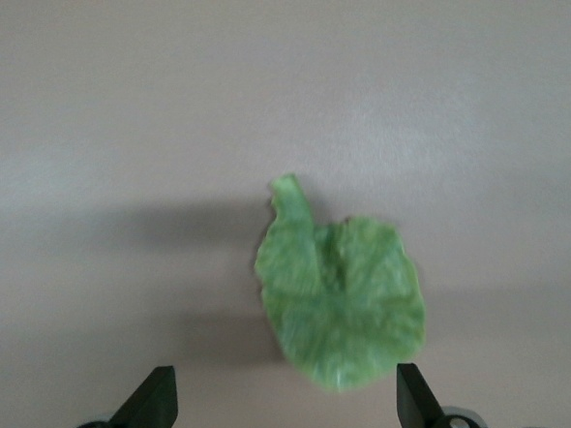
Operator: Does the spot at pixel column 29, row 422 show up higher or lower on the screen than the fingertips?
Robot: lower
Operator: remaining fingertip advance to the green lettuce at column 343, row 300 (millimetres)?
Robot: approx. 78 millimetres
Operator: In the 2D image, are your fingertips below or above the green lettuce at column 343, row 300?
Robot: below
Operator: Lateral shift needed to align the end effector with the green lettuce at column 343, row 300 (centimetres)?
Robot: right 3.2 centimetres
